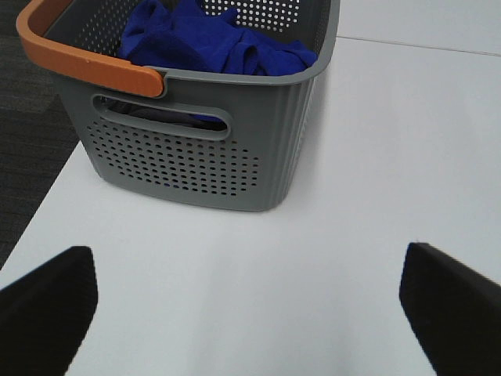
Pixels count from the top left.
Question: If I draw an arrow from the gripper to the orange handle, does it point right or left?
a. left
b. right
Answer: a. left

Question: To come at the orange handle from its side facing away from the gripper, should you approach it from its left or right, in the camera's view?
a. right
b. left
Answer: b. left

